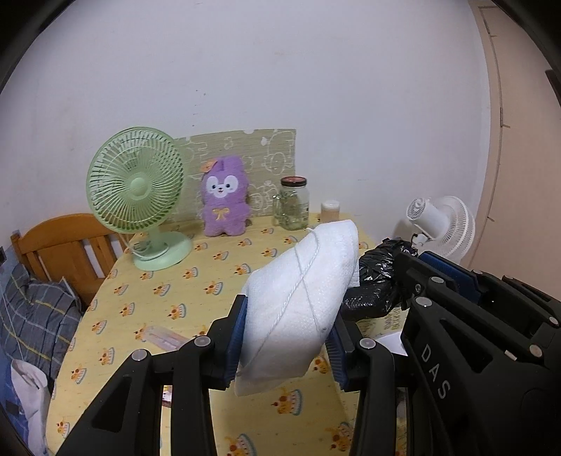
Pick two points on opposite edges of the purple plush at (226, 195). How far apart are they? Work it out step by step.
True size ≈ 12.5 cm
Edges: (202, 196), (247, 195)
Size in pixels = √((247 − 202)² + (196 − 195)²) = 45 px
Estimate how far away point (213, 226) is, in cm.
57.4
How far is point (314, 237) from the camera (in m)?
0.109
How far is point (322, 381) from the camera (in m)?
0.242
